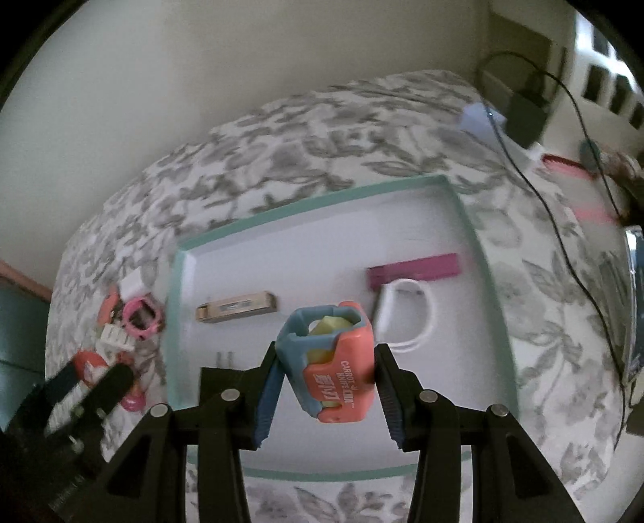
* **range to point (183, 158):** 37 cm.
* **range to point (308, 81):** 37 cm.
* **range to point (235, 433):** 6 cm.
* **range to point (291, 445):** 18 cm.
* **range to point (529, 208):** 19 cm.
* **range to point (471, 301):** 18 cm.
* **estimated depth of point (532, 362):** 15 cm.
